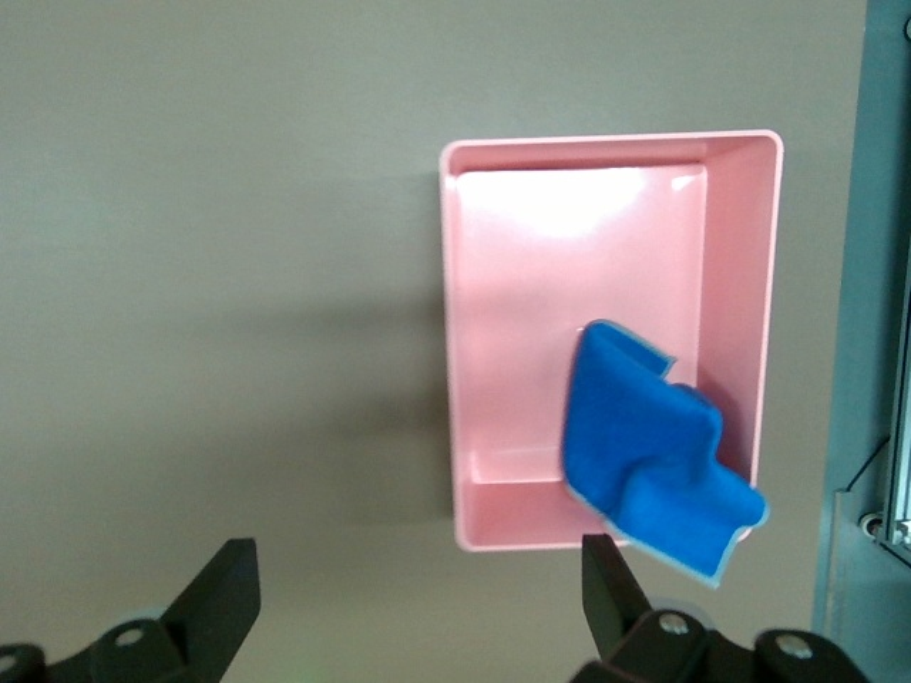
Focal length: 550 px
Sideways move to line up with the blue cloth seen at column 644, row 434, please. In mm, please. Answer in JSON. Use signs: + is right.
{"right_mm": 173}
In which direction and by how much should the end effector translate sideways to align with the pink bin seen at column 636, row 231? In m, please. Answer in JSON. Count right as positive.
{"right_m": 0.174}
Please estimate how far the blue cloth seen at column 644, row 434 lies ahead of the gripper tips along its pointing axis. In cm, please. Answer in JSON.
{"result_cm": 30.4}
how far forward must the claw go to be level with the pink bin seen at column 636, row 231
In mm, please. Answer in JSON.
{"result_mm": 345}
